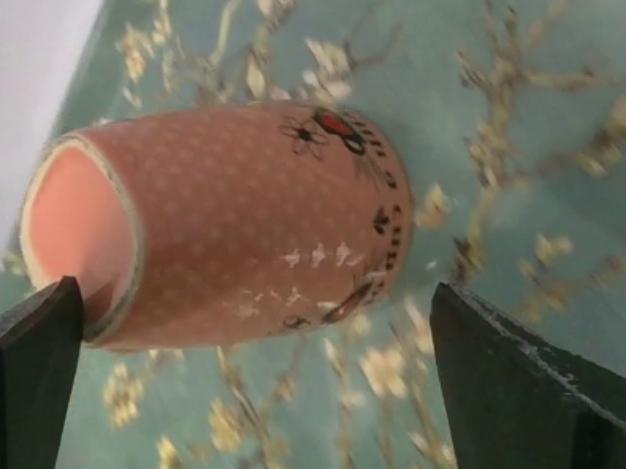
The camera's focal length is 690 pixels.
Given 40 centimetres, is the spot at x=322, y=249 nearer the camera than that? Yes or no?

yes

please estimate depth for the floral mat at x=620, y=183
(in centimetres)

16.4 centimetres

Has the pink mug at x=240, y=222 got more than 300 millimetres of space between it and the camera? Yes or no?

no

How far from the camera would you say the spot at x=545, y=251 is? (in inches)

6.9 inches

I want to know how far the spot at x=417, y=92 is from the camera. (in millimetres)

193 millimetres

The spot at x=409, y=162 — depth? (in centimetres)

19.6 centimetres

